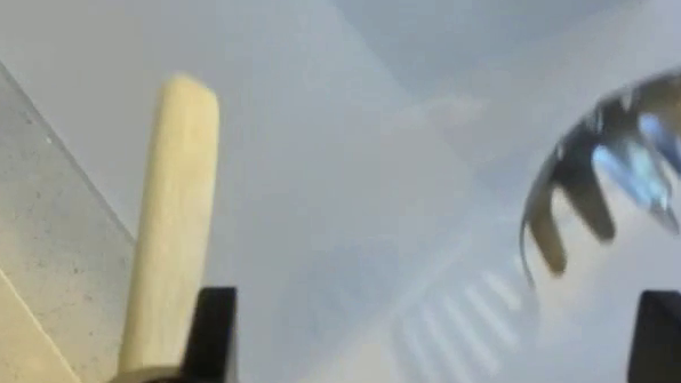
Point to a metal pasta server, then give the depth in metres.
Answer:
(626, 144), 0.258 metres

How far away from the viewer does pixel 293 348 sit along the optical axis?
2.029 ft

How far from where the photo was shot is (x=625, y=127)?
258 mm

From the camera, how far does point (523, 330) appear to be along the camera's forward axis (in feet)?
1.95

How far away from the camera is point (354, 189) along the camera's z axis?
615mm

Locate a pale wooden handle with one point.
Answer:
(170, 226)

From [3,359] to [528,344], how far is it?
36.9 centimetres

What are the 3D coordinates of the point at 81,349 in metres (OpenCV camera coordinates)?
(-0.201, 0.123, 0.634)

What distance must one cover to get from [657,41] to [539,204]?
351 millimetres

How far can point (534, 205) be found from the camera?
281 millimetres

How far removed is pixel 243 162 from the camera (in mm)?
628

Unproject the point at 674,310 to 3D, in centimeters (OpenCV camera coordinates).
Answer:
(5.8, 2.1, 15.1)

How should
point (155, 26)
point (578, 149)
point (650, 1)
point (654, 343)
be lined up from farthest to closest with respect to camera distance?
point (155, 26)
point (650, 1)
point (578, 149)
point (654, 343)

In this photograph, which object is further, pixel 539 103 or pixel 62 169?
pixel 62 169

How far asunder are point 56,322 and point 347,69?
29.8cm

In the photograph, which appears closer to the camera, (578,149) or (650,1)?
(578,149)

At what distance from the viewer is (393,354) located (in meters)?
0.61

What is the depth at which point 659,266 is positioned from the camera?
57.9 centimetres

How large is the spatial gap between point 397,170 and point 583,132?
13.66 inches
